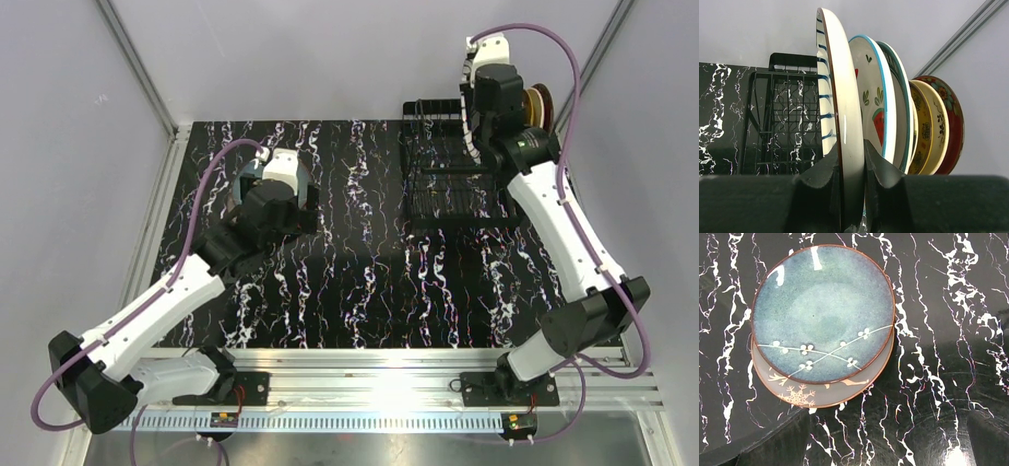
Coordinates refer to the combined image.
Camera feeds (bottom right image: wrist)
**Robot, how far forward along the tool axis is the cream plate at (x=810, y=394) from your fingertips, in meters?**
0.149 meters.

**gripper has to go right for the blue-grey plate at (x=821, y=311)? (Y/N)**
N.

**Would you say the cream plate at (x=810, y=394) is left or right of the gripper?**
Left.

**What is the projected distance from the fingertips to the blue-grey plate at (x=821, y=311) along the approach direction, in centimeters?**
26.2 centimeters.

